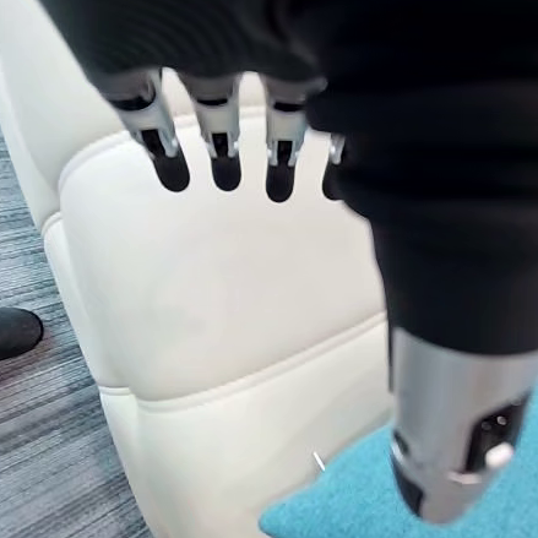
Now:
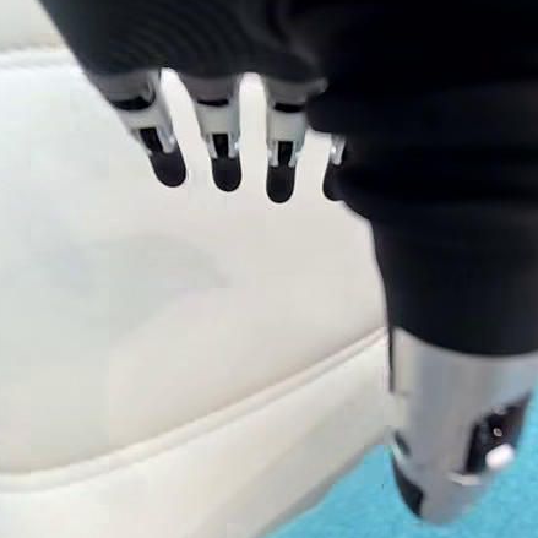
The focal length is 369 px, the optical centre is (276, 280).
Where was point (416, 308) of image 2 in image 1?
on the gripper
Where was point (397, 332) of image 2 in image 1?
on the gripper
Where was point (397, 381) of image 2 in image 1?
on the gripper
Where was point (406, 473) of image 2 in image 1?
on the gripper
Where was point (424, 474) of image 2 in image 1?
on the gripper
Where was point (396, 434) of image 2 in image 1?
on the gripper
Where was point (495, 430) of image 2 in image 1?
on the gripper
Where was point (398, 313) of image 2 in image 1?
on the gripper
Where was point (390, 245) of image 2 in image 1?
on the gripper
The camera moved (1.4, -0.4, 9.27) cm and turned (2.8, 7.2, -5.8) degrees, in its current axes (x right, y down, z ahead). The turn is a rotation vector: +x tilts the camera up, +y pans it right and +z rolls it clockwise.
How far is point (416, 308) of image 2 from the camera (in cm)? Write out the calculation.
Same point in image 1: it moves with the camera, so can't triangulate
Estimated depth ≈ 5.9 cm
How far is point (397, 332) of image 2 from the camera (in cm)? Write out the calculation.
Same point in image 1: it moves with the camera, so can't triangulate
Estimated depth ≈ 6.6 cm
